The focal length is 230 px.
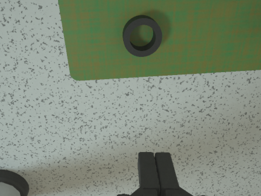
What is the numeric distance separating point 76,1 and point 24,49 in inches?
3.66

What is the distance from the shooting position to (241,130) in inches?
15.76

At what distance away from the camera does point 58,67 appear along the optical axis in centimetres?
31.6

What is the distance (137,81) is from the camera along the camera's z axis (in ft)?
1.106

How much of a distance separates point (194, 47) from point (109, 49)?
114mm

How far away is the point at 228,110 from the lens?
377mm

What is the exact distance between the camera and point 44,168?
16.03 inches

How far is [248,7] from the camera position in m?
0.300

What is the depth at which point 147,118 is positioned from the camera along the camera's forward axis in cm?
37.1

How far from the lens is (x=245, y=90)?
0.361m

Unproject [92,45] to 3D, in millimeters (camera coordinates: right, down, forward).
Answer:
(-50, -69, 305)

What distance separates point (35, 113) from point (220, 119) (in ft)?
0.959

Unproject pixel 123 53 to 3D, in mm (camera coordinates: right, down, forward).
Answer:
(-9, -60, 314)

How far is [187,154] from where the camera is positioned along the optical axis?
418 mm

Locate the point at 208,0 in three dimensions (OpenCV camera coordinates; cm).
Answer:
(9.4, -11.9, 29.1)
